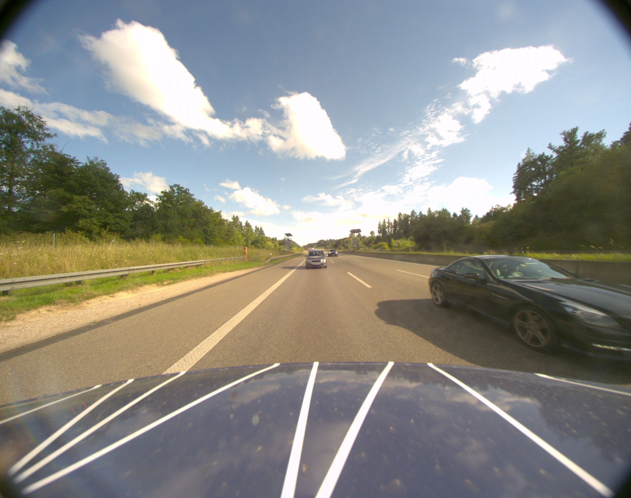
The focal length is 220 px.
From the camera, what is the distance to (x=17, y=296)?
7283 mm

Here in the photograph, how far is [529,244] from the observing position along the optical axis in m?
33.8

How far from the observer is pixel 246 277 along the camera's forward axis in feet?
47.6

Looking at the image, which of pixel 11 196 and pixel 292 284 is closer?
pixel 292 284

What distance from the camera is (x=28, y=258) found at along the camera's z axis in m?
10.4

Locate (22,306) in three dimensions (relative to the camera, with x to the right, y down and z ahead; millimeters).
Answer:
(-7941, 1498, 5974)

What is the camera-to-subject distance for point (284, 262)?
1221 inches

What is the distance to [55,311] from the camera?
616 cm

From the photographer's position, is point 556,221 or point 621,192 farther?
point 556,221

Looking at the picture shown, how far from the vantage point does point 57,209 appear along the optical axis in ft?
105

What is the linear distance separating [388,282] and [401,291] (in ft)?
6.89

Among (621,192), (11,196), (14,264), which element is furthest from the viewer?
(11,196)

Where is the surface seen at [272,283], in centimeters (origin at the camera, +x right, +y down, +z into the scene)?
(-231, 165, 1142)

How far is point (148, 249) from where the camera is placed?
756 inches

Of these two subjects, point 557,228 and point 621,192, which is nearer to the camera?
point 621,192

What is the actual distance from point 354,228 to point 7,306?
6077cm

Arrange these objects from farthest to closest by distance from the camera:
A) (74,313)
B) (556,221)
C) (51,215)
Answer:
1. (556,221)
2. (51,215)
3. (74,313)

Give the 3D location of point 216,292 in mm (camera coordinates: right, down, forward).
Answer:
(-4256, 1742, 9357)

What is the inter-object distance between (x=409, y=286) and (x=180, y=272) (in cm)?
1376

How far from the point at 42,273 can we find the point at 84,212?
3017 centimetres

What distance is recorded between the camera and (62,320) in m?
5.83

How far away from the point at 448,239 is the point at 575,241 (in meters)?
30.1

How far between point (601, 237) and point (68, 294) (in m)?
44.6
